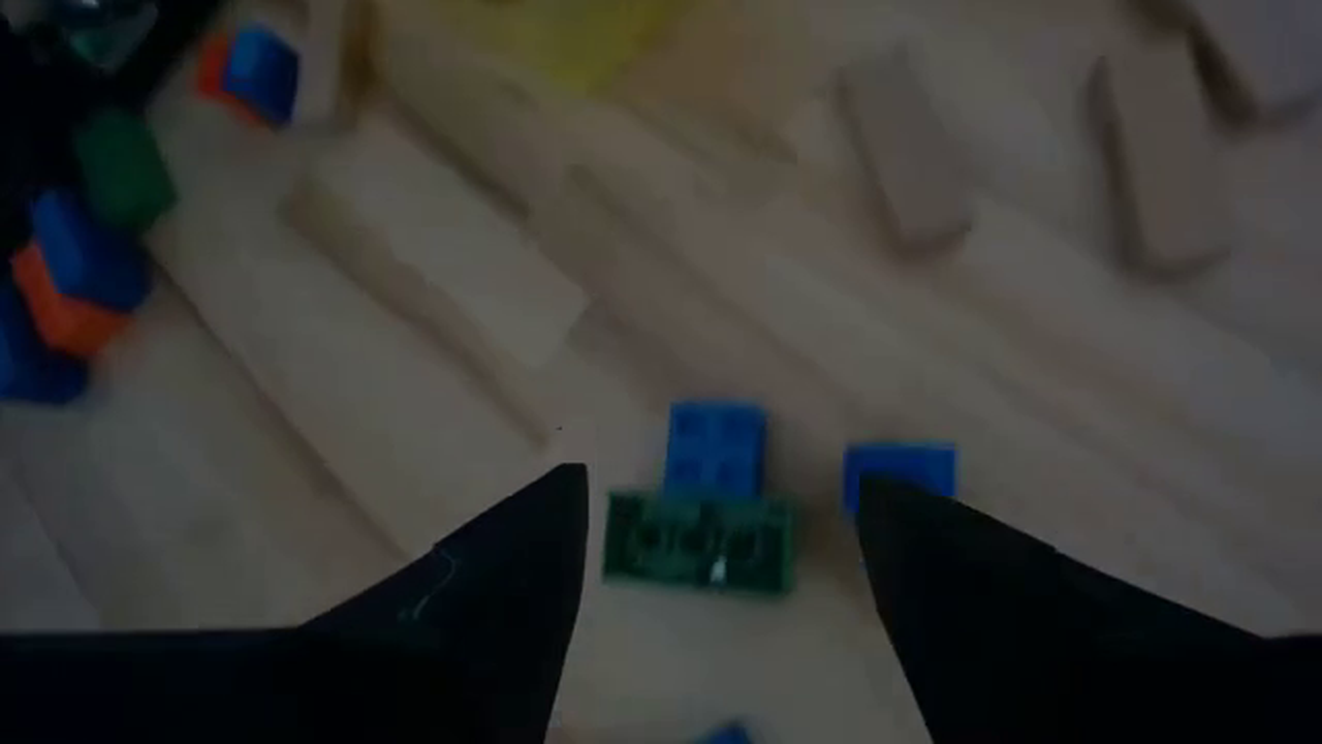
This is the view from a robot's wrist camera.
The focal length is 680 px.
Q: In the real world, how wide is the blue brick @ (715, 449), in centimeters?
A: 3.4 cm.
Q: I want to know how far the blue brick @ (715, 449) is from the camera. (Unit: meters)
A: 0.233 m.
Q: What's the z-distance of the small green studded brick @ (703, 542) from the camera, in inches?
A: 8.9 in.
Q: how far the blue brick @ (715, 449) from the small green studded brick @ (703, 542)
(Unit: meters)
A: 0.032 m.
